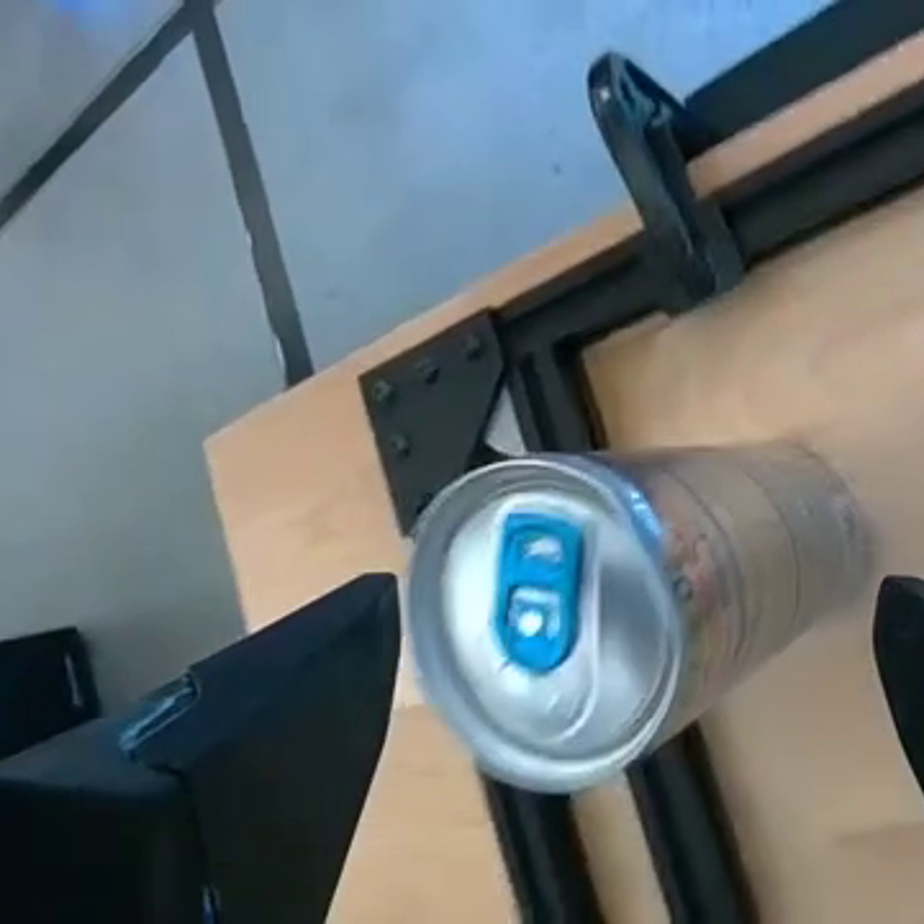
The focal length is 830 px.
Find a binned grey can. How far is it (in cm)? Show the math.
Pixel: (622, 573)
Edge pixels: (541, 454), (712, 701)
Size in pixels = √((712 − 541)² + (701 − 454)²) = 300 px
Real size ≈ 4.8 cm
Depth = focal length × real size / size in pixels = 830 × 4.8 / 300 = 13.3 cm
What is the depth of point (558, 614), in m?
0.129
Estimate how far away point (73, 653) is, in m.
1.907
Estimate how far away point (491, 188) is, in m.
1.294
